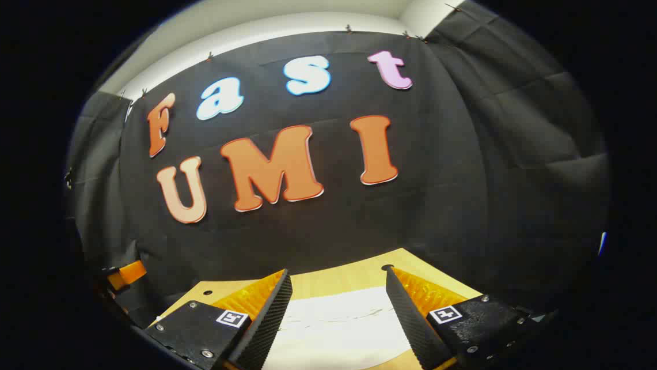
- Need depth of the spot at (234, 260) from the camera. (in cm) Round it. Digits only.
= 69
- So how far away from us is the spot at (316, 220) in this picture (cm)? Round it. Digits only.
= 74
- The spot at (384, 308) is how far from the camera (cm)? Round it. Digits only.
= 39
- If I drew a straight line from the spot at (341, 282) to the spot at (234, 260), how long would it be (cm)? Round it. Digits only.
= 49
